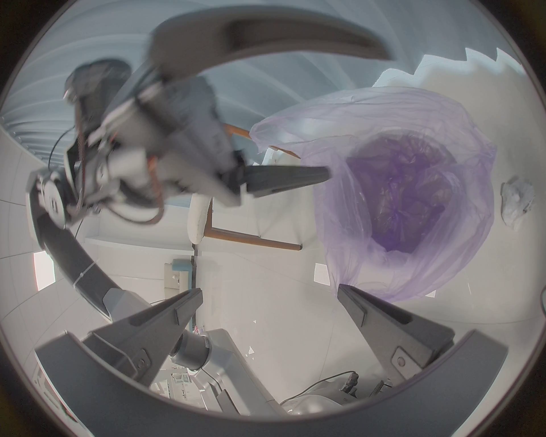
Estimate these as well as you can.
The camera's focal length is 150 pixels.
farther of the spot at pixel <157, 268> and the spot at pixel <258, 160> = The spot at pixel <157, 268>
distance the spot at pixel <182, 230> to the spot at pixel <348, 336> = 404.3 cm
the spot at pixel <182, 230> vs the spot at pixel <348, 336> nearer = The spot at pixel <348, 336>
far object the spot at pixel <191, 222> vs the spot at pixel <320, 277> = The spot at pixel <320, 277>
